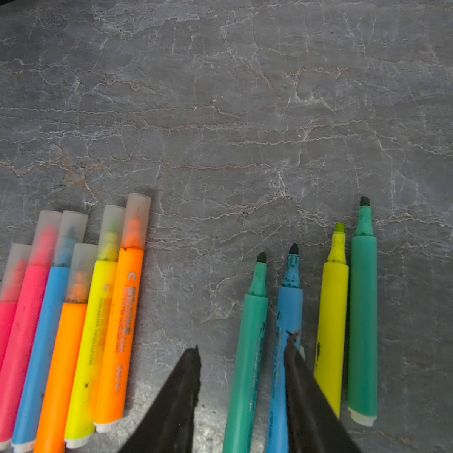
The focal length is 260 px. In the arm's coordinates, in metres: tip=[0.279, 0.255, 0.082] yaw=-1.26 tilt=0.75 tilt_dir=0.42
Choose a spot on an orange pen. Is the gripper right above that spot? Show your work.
Orange pen: pixel (122, 318)
Spot straight below the gripper: (245, 337)
Offset right in the image ~ -0.074 m
Offset up in the image ~ 0.010 m
Image right, in the arm's axes = (cos(yaw), sin(yaw)) = (cos(-1.26), sin(-1.26)) = (0.306, -0.952)
Image up, in the arm's axes = (-sin(yaw), cos(yaw)) = (0.952, 0.306)
Move = offset right * image right + offset up * image up = -0.074 * (0.306, -0.952) + 0.010 * (0.952, 0.306) = (-0.013, 0.074) m
New position = tip + move = (0.279, 0.255) + (-0.013, 0.074) = (0.266, 0.329) m
Length of the move = sqrt((-0.013)**2 + 0.074**2) = 0.075 m
Lined up (within 0.02 m)? 0.075 >= 0.02, so no
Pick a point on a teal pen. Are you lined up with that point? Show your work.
Teal pen: pixel (242, 403)
Spot straight below the gripper: (245, 337)
Offset right in the image ~ -0.002 m
Offset up in the image ~ -0.032 m
Image right, in the arm's axes = (cos(yaw), sin(yaw)) = (cos(-1.26), sin(-1.26)) = (0.306, -0.952)
Image up, in the arm's axes = (-sin(yaw), cos(yaw)) = (0.952, 0.306)
Move = offset right * image right + offset up * image up = -0.002 * (0.306, -0.952) + (-0.032) * (0.952, 0.306) = (-0.031, -0.008) m
New position = tip + move = (0.279, 0.255) + (-0.031, -0.008) = (0.248, 0.247) m
Length of the move = sqrt((-0.031)**2 + (-0.008)**2) = 0.032 m
Lined up (within 0.02 m)? 0.032 >= 0.02, so no
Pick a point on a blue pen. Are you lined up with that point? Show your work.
Blue pen: pixel (290, 290)
Spot straight below the gripper: (245, 337)
Offset right in the image ~ 0.028 m
Offset up in the image ~ 0.026 m
Image right, in the arm's axes = (cos(yaw), sin(yaw)) = (cos(-1.26), sin(-1.26)) = (0.306, -0.952)
Image up, in the arm's axes = (-sin(yaw), cos(yaw)) = (0.952, 0.306)
Move = offset right * image right + offset up * image up = 0.028 * (0.306, -0.952) + 0.026 * (0.952, 0.306) = (0.033, -0.019) m
New position = tip + move = (0.279, 0.255) + (0.033, -0.019) = (0.312, 0.236) m
Length of the move = sqrt(0.033**2 + (-0.019)**2) = 0.038 m
Lined up (within 0.02 m)? 0.038 >= 0.02, so no
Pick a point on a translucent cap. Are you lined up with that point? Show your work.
Translucent cap: pixel (71, 230)
Spot straight below the gripper: (245, 337)
Offset right in the image ~ -0.117 m
Offset up in the image ~ 0.063 m
Image right, in the arm's axes = (cos(yaw), sin(yaw)) = (cos(-1.26), sin(-1.26)) = (0.306, -0.952)
Image up, in the arm's axes = (-sin(yaw), cos(yaw)) = (0.952, 0.306)
Move = offset right * image right + offset up * image up = -0.117 * (0.306, -0.952) + 0.063 * (0.952, 0.306) = (0.024, 0.131) m
New position = tip + move = (0.279, 0.255) + (0.024, 0.131) = (0.303, 0.386) m
Length of the move = sqrt(0.024**2 + 0.131**2) = 0.133 m
Lined up (within 0.02 m)? 0.133 >= 0.02, so no
